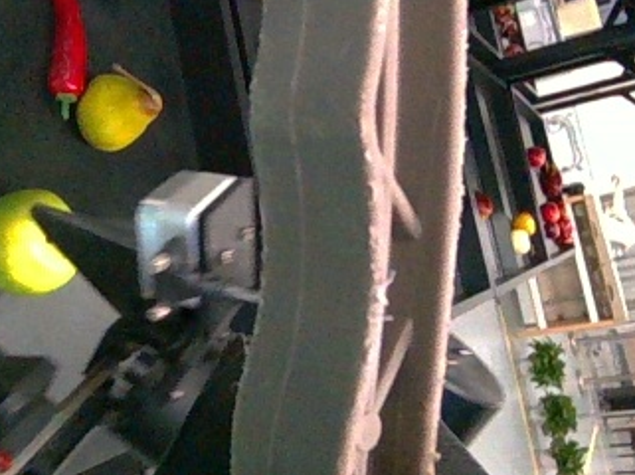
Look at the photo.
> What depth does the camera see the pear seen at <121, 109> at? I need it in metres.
0.721m.
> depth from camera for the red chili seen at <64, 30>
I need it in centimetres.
72.5cm.
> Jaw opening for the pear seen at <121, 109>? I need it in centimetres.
7.6cm.
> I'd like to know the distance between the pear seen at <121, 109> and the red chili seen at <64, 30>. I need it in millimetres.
91mm.
